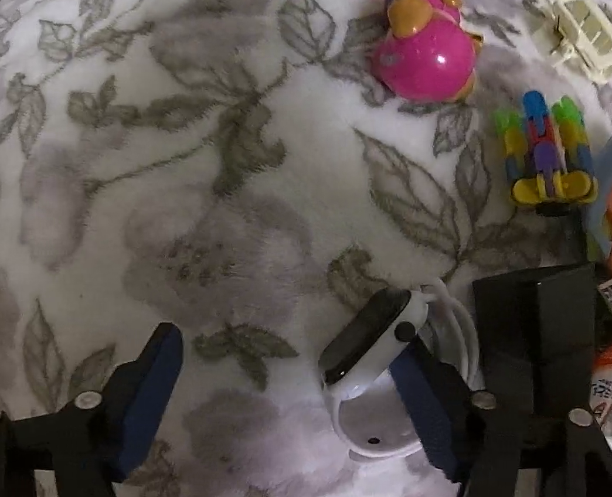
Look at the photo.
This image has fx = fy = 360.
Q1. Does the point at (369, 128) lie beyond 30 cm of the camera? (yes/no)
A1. no

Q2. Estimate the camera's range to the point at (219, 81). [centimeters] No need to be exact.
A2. I'd estimate 14 cm.

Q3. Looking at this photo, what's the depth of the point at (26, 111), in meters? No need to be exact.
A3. Roughly 0.14 m.

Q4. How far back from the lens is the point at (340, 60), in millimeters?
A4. It's 140 mm away.

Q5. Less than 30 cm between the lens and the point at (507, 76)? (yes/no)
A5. yes

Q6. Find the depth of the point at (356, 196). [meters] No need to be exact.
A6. Approximately 0.13 m.

